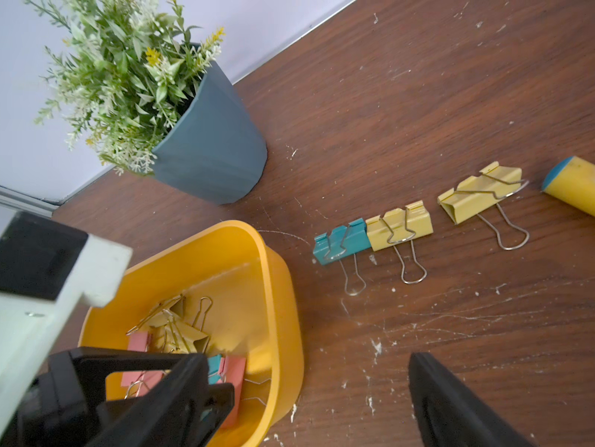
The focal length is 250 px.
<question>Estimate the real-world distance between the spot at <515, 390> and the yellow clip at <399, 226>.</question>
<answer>121 mm</answer>
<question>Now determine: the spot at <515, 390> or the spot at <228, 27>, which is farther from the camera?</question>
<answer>the spot at <228, 27></answer>
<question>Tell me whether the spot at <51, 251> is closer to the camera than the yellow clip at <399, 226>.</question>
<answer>yes</answer>
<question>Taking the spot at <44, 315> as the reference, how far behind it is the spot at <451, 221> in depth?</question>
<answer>104 mm</answer>
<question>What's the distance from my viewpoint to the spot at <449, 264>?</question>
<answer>197 mm</answer>
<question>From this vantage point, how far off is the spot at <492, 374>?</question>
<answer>163 mm</answer>
